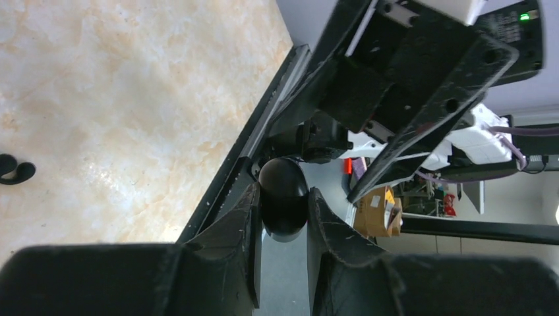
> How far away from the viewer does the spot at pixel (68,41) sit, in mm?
264 mm.
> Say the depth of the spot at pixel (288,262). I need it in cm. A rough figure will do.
60 cm.
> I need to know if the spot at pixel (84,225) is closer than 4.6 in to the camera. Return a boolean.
False
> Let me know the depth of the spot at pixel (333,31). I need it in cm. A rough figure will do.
The camera is 19 cm from the spot at pixel (333,31).
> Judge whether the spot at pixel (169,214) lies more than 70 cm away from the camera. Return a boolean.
False
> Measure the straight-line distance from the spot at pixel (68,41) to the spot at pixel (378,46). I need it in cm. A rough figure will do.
roughly 28 cm
